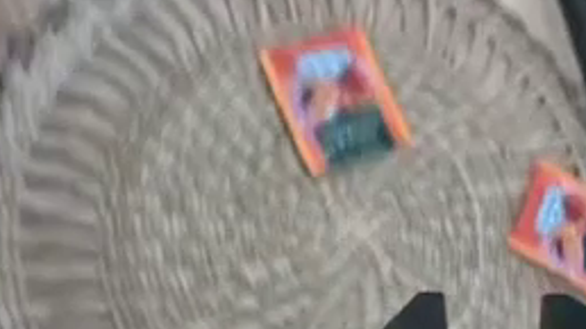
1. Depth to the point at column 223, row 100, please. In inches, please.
Approx. 16.0 in.
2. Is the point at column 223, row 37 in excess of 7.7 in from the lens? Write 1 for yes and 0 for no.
1
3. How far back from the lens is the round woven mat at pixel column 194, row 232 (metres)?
Approx. 0.382 m.
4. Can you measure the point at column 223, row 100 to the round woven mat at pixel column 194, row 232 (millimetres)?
Approx. 73 mm.
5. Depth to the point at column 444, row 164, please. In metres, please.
Approx. 0.430 m.
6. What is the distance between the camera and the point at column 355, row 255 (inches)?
Approx. 15.7 in.
